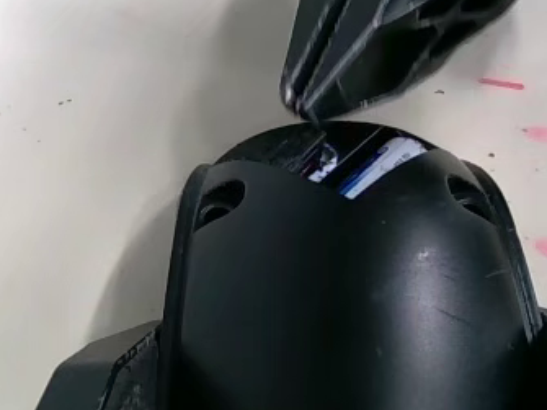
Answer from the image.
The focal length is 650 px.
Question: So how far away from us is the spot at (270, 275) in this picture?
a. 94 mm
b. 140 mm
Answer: a.

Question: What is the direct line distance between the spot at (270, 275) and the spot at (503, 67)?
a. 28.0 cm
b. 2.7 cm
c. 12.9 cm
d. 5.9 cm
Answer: c.

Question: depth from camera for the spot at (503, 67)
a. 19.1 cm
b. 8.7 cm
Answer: a.

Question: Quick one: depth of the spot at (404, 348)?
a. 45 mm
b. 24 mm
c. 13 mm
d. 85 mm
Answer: d.

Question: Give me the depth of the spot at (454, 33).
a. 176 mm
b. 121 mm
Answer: b.

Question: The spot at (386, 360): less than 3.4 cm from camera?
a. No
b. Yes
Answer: a.

